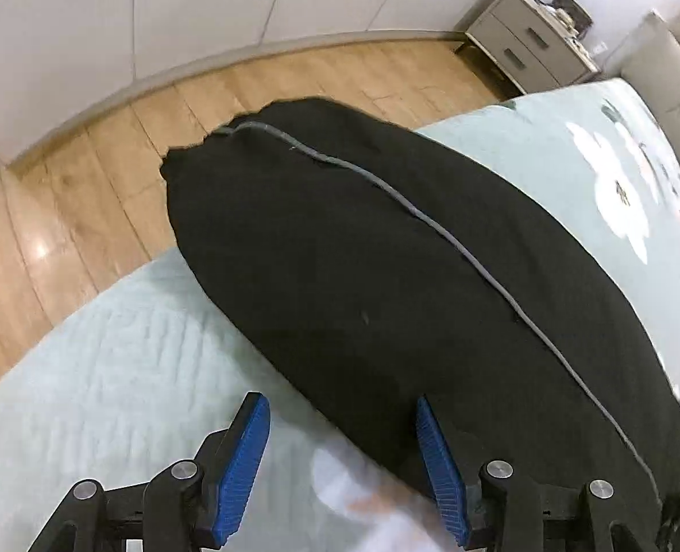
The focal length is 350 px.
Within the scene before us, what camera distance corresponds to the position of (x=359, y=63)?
3.416ft

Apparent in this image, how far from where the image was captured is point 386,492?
120 millimetres

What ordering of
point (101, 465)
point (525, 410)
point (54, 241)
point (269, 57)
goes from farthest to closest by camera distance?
1. point (269, 57)
2. point (54, 241)
3. point (525, 410)
4. point (101, 465)

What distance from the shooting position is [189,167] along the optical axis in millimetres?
147

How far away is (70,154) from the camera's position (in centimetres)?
62.4

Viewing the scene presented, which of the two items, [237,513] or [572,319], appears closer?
[237,513]

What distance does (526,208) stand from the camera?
0.625ft

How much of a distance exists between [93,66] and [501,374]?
90.4 cm

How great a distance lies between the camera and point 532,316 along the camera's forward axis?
0.514 feet

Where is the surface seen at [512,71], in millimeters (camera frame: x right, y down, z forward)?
(706, -878, 1187)

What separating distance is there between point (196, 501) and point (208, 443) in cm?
2.0

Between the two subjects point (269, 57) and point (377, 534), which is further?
point (269, 57)

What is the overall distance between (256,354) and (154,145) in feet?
2.586

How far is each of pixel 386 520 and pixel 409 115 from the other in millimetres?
1123

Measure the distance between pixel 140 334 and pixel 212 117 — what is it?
0.833 metres

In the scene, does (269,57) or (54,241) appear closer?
(54,241)

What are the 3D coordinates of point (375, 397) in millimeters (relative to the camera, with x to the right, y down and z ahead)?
(13, 43, 121)

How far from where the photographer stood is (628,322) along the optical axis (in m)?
0.185

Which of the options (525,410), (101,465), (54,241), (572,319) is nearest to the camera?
(101,465)

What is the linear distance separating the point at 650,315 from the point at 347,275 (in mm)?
357

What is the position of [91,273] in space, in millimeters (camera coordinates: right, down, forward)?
(-492, -15, 582)

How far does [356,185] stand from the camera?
0.155 metres

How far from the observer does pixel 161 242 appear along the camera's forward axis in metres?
0.656
